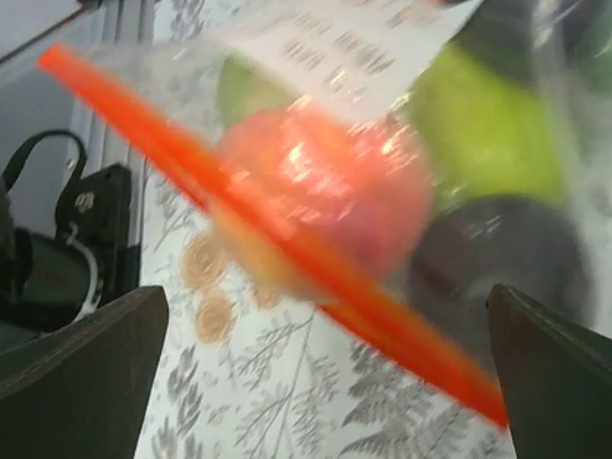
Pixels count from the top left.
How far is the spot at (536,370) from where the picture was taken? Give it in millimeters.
I'd estimate 112 mm.
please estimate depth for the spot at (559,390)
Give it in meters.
The spot at (559,390) sits about 0.101 m away.
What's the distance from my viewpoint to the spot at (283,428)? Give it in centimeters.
29.5 cm from the camera.
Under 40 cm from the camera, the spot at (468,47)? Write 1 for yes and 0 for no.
1
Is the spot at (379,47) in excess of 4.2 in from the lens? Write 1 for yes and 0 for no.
1
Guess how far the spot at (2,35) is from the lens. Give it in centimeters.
Its depth is about 60.2 cm.
